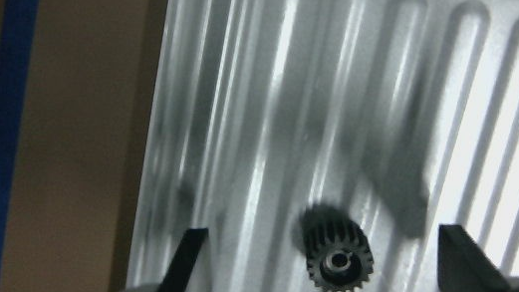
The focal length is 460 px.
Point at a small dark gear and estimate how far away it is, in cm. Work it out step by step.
Pixel: (340, 261)
Endpoints: (329, 220), (346, 290)
Size in pixels = √((346 - 329)² + (290 - 220)²) = 72 px
Physical size ≈ 2.2 cm
Depth = focal length · physical size / size in pixels = 460 · 2.2 / 72 = 14.1 cm
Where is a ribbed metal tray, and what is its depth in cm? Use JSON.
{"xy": [384, 45], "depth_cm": 14.7}
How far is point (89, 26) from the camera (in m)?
0.144
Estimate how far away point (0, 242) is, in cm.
15.7
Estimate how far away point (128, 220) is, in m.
0.157
